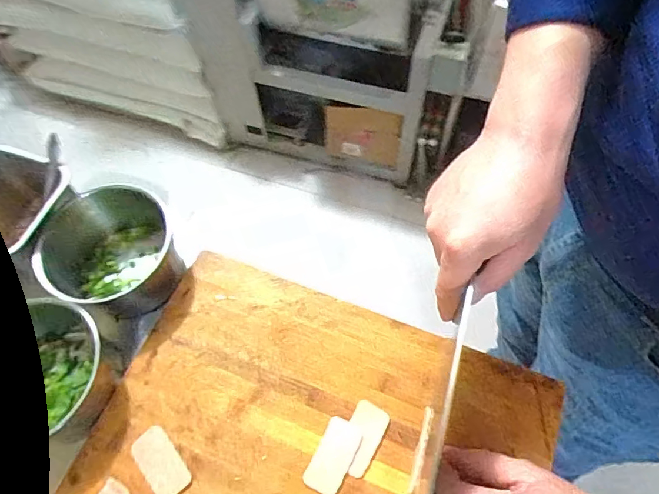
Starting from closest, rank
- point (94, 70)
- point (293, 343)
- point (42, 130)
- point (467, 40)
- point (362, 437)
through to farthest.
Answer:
point (362, 437)
point (293, 343)
point (467, 40)
point (94, 70)
point (42, 130)

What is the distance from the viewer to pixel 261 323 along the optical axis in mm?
476

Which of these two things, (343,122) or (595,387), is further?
(343,122)

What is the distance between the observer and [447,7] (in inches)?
45.77

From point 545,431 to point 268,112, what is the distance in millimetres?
1283

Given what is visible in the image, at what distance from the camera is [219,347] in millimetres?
465

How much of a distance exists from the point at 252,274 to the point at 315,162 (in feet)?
3.841

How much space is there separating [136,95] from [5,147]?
2.077 ft

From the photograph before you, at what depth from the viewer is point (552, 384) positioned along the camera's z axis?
0.442 meters

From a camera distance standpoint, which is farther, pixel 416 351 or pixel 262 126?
pixel 262 126

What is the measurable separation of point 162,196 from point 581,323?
57.26 inches

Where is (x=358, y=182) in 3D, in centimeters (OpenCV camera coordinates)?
(9.7, -21.8, 156.6)

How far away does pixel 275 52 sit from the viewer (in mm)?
1247

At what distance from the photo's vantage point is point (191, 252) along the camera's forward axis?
1713mm

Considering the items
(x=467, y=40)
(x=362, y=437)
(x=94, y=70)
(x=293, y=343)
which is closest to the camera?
(x=362, y=437)

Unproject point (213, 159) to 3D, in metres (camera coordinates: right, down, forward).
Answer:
(-0.402, -0.304, 1.600)

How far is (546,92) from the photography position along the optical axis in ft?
1.012

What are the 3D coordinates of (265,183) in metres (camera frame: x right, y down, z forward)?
(-0.227, -0.225, 1.644)

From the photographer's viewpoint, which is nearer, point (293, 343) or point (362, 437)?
point (362, 437)

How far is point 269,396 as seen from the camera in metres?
0.443

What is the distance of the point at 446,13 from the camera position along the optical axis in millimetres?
1160

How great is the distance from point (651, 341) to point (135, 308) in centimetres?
53.1

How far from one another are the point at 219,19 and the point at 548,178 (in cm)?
110.3
